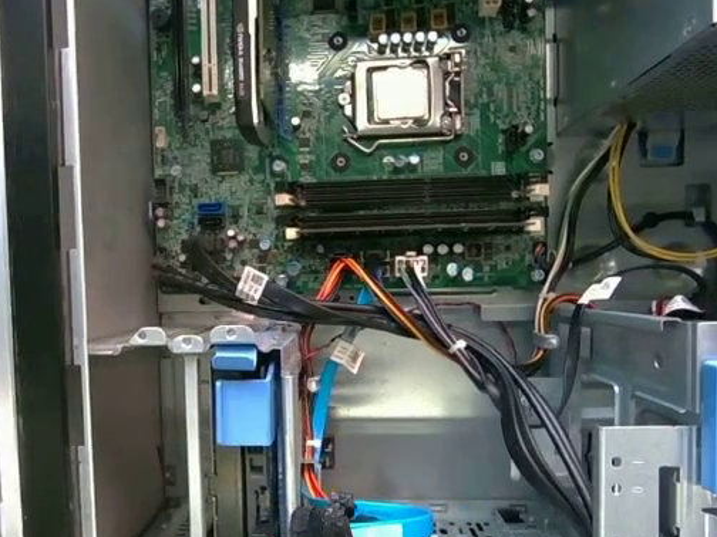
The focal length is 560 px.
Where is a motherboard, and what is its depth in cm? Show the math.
Location: (350, 108)
Edges: (154, 127), (545, 127)
Size in pixels = 545 − 154 = 391 px
Real size ≈ 24.1 cm
Depth = focal length × real size ÷ size in pixels = 560 × 24.1 ÷ 391 = 34.5 cm
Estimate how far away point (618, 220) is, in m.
0.31
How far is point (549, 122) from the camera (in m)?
0.35
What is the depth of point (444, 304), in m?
0.35
